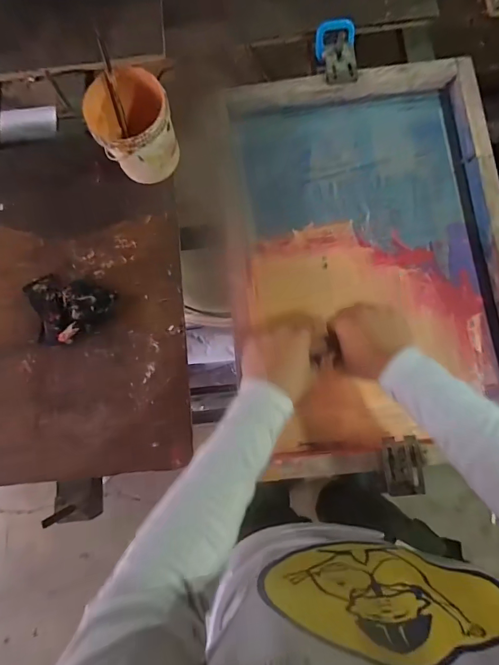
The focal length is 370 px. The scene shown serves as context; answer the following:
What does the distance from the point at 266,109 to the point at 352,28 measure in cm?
20.8

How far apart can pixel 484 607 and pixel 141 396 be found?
0.49 meters

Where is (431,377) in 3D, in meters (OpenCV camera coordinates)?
(0.201, 0.050, 0.410)

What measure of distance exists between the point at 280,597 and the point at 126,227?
0.59m

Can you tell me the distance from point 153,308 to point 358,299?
34.0 centimetres

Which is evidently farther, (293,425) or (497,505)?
(293,425)

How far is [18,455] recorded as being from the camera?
600mm

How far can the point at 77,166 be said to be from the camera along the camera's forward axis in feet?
2.31

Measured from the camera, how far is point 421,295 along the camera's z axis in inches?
23.75

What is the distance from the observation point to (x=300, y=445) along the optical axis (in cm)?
57.0

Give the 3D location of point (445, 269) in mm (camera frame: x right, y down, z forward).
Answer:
(321, -104, 609)

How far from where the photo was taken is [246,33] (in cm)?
74.9

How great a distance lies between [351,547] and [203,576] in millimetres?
178

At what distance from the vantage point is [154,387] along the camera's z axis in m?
0.60

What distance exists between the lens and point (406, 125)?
2.164 feet

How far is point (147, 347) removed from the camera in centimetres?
61.6

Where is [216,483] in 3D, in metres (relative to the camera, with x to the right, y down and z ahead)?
(-0.036, 0.162, 0.399)

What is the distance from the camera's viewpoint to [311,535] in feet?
1.78

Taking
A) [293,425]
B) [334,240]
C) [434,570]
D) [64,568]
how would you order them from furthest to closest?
[64,568] → [334,240] → [293,425] → [434,570]

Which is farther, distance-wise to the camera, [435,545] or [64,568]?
[64,568]

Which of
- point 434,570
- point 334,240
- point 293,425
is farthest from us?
point 334,240

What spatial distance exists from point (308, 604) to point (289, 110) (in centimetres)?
73.4
